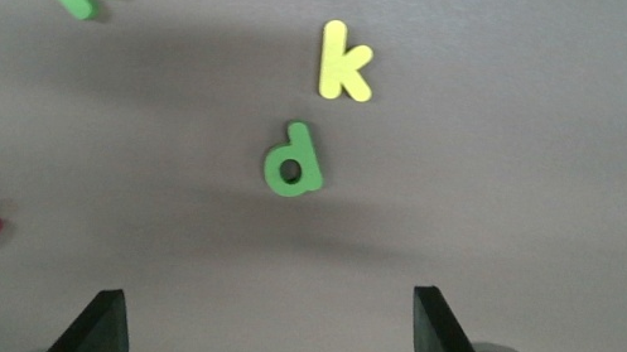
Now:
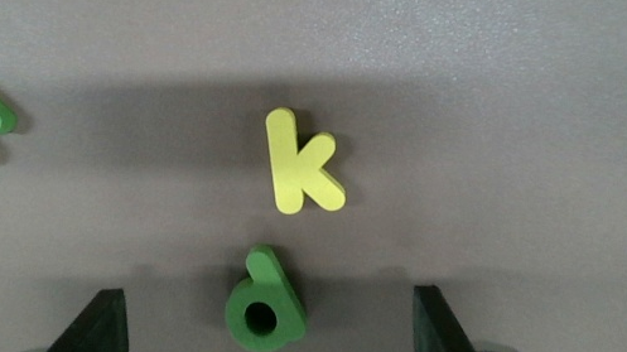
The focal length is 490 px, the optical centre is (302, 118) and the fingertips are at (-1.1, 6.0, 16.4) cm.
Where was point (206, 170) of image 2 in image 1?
[268, 57]
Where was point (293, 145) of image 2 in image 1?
[341, 49]
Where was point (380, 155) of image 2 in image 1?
[400, 68]
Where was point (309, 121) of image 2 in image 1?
[353, 34]
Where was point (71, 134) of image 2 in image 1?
[166, 9]
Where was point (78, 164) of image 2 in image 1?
[169, 34]
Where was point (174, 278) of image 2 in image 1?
[228, 133]
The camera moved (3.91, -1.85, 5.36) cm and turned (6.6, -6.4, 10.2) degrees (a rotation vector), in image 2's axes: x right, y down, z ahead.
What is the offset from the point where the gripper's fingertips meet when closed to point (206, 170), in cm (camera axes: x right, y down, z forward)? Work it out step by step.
Match in image 1: (268, 57)
Lens distortion: small
Without the rotation = (268, 57) rotated by (-6.6, 6.4, -10.2) degrees = (317, 116)
Parallax in x = 317 - 206 = 111 px
Pixels from centre = 317 - 302 = 15 px
Depth = (focal length · move right - pixels from centre · move ahead) / parallax = (490 · 3.91 - 15 · 5.36) / 111 = (1915.9 - 80.4) / 111 = 1835.5 / 111 = 16.5 cm
Right of the camera = (x - centre x) · depth / focal length = (206 - 302) · 16.5 / 490 = -3.2 cm
Down from the camera = (y - centre y) · depth / focal length = (170 - 118) · 16.5 / 490 = 1.8 cm
Offset = (right, down, depth) - fingertips = (-3.2, 1.8, 16.5) - (-1.1, 6.0, 16.4) = (-2.1, -4.2, 0.1) cm
Between the fingers? no
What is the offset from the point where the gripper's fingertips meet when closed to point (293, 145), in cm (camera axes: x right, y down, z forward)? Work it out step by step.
Match in image 1: (341, 49)
Lens distortion: small
Without the rotation = (341, 49) rotated by (-6.6, 6.4, -10.2) degrees = (388, 94)
Parallax in x = 388 - 293 = 95 px
Pixels from centre = 388 - 302 = 86 px
Depth = (focal length · move right - pixels from centre · move ahead) / parallax = (490 · 3.91 - 86 · 5.36) / 95 = (1915.9 - 460.96) / 95 = 1454.94 / 95 = 15.3 cm
Right of the camera = (x - centre x) · depth / focal length = (293 - 302) · 15.3 / 490 = -0.3 cm
Down from the camera = (y - centre y) · depth / focal length = (145 - 118) · 15.3 / 490 = 0.8 cm
Offset = (right, down, depth) - fingertips = (-0.3, 0.8, 15.3) - (-1.1, 6.0, 16.4) = (0.8, -5.2, -1.1) cm
Between the fingers? no
